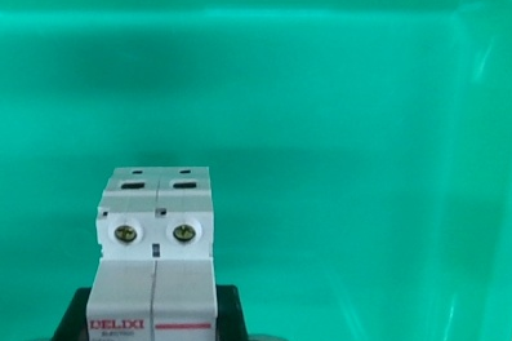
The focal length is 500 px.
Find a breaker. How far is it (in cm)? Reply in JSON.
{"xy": [152, 302], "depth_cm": 13.7}
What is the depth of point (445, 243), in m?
0.229
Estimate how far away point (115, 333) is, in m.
0.135
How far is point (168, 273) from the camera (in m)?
0.148
